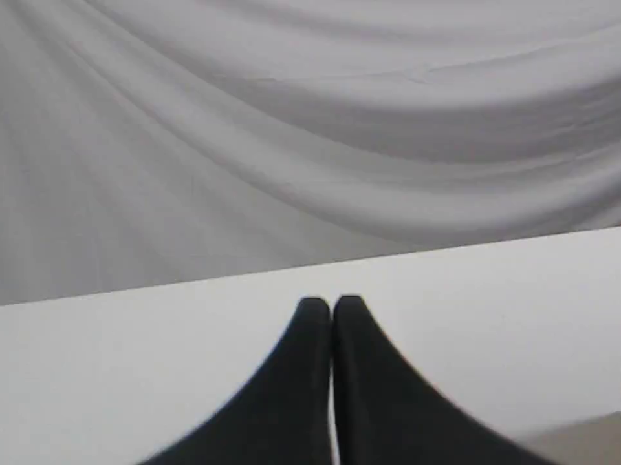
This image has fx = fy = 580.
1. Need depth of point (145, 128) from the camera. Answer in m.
~1.358m.
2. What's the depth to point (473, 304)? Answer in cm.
~61.2cm.
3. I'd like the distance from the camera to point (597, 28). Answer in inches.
~49.6in.
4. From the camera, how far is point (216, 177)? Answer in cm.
~138.5cm.
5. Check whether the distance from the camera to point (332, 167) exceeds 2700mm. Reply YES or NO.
NO.
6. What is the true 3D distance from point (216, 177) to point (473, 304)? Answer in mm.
~892mm.
